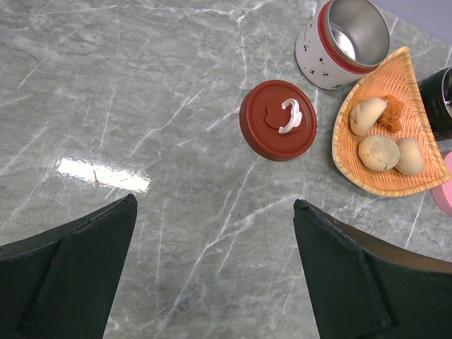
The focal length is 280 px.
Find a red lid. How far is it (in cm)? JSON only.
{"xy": [263, 113], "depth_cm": 37.9}
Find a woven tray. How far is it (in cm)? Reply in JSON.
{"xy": [393, 78], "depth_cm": 44.1}
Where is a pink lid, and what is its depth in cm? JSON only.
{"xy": [441, 193], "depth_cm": 46.9}
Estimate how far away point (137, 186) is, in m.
0.327
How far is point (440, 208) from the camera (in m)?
0.484
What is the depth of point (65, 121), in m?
0.312
